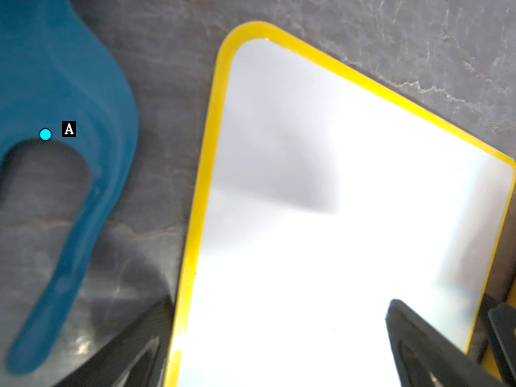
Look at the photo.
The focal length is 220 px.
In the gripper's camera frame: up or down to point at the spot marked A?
up
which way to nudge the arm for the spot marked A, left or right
left
